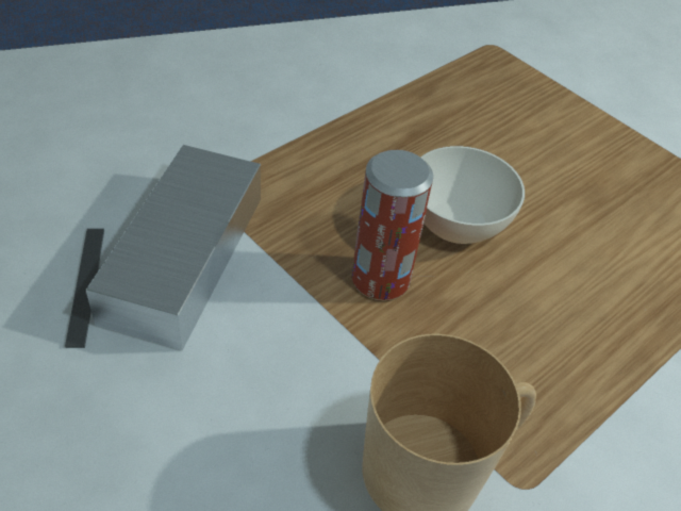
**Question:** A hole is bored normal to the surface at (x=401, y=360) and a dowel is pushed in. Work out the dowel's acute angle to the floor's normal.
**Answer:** 88°

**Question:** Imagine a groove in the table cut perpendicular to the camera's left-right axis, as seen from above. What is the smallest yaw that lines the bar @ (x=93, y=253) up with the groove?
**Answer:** 9°

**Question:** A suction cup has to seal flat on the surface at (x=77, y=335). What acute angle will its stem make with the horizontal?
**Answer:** 90°

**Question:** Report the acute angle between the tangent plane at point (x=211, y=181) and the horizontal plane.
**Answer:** 0°

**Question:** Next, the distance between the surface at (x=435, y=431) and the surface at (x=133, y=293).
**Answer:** 25.8 centimeters

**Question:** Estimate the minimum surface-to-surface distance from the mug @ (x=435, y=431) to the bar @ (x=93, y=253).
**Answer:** 24.0 centimeters

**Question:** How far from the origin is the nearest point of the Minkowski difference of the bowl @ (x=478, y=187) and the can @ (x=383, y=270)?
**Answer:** 2.8 centimeters

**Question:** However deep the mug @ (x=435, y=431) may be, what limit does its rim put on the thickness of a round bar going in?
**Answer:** 9.5 centimeters

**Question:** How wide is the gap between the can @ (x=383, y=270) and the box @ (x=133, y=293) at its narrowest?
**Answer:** 10.9 centimeters

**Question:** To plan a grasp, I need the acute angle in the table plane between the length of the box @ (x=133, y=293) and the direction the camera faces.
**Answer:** 11°

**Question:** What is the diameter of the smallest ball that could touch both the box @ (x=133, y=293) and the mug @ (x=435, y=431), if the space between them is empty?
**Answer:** 16.7 centimeters

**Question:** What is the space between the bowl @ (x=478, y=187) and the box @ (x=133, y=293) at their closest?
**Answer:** 13.9 centimeters

